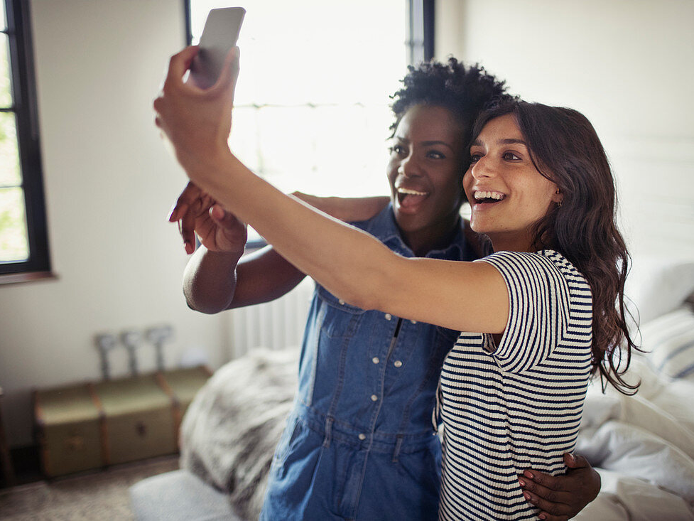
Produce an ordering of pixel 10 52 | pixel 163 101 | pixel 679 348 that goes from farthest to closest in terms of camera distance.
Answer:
pixel 10 52 → pixel 679 348 → pixel 163 101

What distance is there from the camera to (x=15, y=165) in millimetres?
3032

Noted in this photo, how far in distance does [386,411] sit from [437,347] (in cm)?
14

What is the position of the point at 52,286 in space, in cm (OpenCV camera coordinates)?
(-154, 14, 310)

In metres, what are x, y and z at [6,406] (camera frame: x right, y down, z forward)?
(-1.75, 0.75, 3.05)

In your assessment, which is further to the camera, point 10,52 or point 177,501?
point 10,52

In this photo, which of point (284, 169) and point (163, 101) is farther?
point (284, 169)

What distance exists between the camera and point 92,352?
3.23 metres

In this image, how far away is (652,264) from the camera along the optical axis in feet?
7.61

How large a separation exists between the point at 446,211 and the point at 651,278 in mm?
1510

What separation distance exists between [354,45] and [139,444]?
102 inches

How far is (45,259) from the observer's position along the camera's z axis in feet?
10.3

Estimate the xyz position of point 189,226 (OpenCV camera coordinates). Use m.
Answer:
(-0.19, -0.04, 0.72)

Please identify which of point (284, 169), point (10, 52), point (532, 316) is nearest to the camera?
point (532, 316)

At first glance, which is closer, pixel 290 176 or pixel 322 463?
pixel 322 463

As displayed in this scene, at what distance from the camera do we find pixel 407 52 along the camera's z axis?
3.87 m

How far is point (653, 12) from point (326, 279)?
2.45 m

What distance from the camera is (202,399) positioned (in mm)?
2426

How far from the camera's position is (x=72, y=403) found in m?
2.94

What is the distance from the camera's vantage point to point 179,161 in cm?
60

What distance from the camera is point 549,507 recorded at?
0.89 meters

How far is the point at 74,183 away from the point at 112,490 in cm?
154

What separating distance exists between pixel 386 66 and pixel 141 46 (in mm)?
1495
